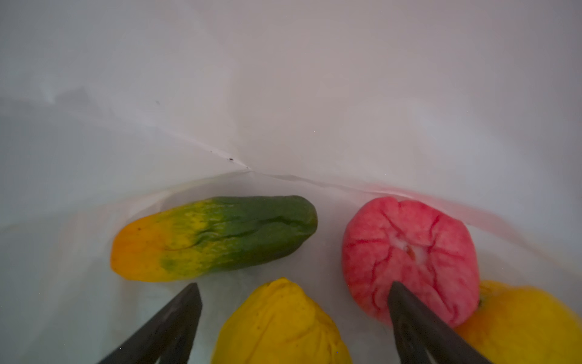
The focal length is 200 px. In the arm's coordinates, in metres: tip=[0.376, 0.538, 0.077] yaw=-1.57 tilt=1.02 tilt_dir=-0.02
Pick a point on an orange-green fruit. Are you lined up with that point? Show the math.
Orange-green fruit: at (522, 326)
Going straight down, the gripper lands at: (289, 302)
Gap right in the picture: about 0.098 m
Gap up in the picture: about -0.011 m
Picture right, in the arm's axes = (cos(yaw), sin(yaw)) = (cos(-1.57), sin(-1.57)) = (0.001, -1.000)
Picture up, in the arm's axes = (-sin(yaw), cos(yaw)) = (1.000, 0.001)
Move = gap right * picture right + gap up * picture up = 0.098 * (0.001, -1.000) + (-0.011) * (1.000, 0.001) = (-0.011, -0.098) m
New position = tip + move = (0.376, 0.538) + (-0.011, -0.098) = (0.365, 0.440) m
Length of the move = sqrt((-0.011)^2 + (-0.098)^2) = 0.099 m
Lined up (within 0.02 m)? 0.099 >= 0.02, so no
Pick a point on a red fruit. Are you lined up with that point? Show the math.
Red fruit: at (409, 244)
Going straight down, the gripper lands at: (289, 302)
Gap right in the picture: about 0.062 m
Gap up in the picture: about 0.023 m
Picture right, in the arm's axes = (cos(yaw), sin(yaw)) = (cos(-1.57), sin(-1.57)) = (0.001, -1.000)
Picture up, in the arm's axes = (-sin(yaw), cos(yaw)) = (1.000, 0.001)
Move = gap right * picture right + gap up * picture up = 0.062 * (0.001, -1.000) + 0.023 * (1.000, 0.001) = (0.023, -0.062) m
New position = tip + move = (0.376, 0.538) + (0.023, -0.062) = (0.399, 0.476) m
Length of the move = sqrt(0.023^2 + (-0.062)^2) = 0.066 m
Lined up (within 0.02 m)? 0.066 >= 0.02, so no
